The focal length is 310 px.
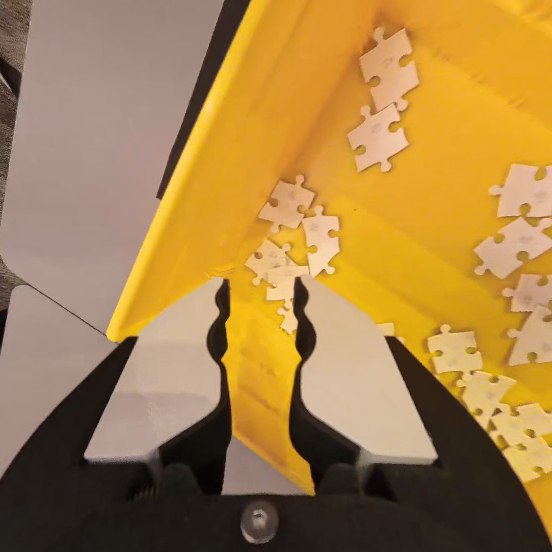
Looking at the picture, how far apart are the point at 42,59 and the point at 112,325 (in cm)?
22.7

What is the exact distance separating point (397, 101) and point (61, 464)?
217 millimetres

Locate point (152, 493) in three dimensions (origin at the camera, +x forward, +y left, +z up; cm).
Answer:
(6.0, 2.6, -4.6)

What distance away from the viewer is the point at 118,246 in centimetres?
25.8

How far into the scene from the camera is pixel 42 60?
24.0 cm

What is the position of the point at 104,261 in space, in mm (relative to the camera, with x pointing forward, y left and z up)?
(264, 149, 10)

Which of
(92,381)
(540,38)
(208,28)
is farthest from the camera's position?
(208,28)

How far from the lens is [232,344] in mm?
189

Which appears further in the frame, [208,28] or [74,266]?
[74,266]

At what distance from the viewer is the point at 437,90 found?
7.30 inches

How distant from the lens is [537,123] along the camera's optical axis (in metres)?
0.178

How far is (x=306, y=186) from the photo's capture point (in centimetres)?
21.0

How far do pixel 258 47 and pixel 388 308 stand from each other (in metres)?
0.162

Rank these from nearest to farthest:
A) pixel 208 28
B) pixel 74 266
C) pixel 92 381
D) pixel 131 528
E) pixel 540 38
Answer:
pixel 131 528
pixel 92 381
pixel 540 38
pixel 208 28
pixel 74 266

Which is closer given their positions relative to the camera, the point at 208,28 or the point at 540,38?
the point at 540,38

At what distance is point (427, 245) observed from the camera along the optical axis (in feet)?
0.659

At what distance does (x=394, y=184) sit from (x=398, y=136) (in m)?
0.026

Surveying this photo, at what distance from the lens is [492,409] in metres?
0.208

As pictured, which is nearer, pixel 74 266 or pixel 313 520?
pixel 313 520

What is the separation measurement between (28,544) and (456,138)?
232mm

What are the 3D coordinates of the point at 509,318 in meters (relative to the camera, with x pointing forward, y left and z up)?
(0.197, -0.143, -0.028)

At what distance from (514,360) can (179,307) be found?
210mm

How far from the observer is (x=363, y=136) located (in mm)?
196
